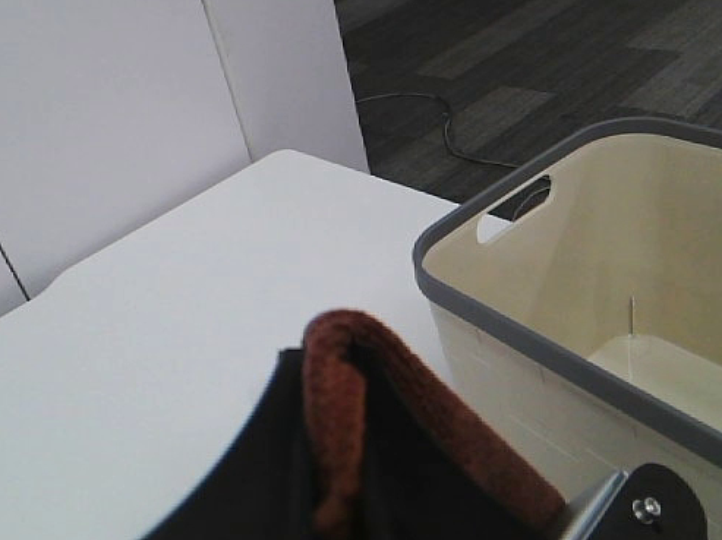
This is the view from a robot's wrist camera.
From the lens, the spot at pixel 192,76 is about 107.0 centimetres away.
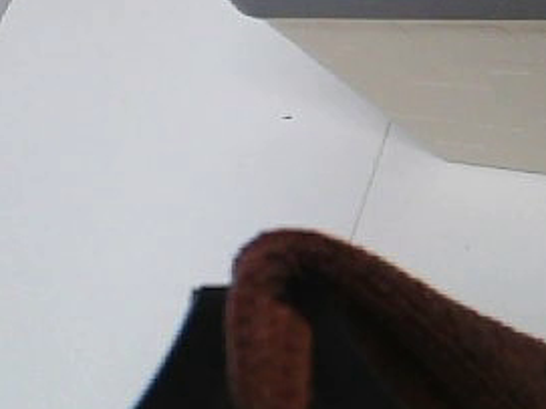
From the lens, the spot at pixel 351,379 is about 9.5 centimetres away.
